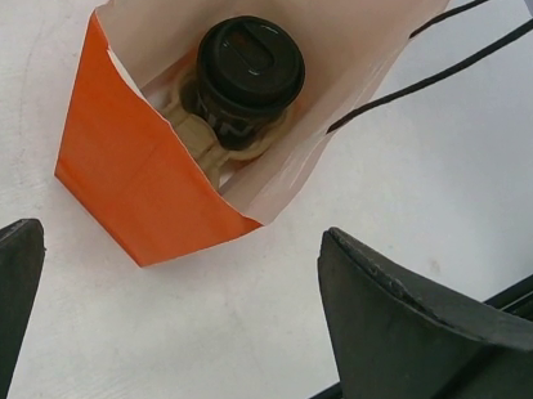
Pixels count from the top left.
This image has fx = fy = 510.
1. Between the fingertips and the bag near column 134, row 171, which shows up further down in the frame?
the fingertips
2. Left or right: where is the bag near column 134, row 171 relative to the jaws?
left
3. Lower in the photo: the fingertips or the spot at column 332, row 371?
the spot at column 332, row 371
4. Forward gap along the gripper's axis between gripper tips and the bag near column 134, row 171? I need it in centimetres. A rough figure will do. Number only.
9
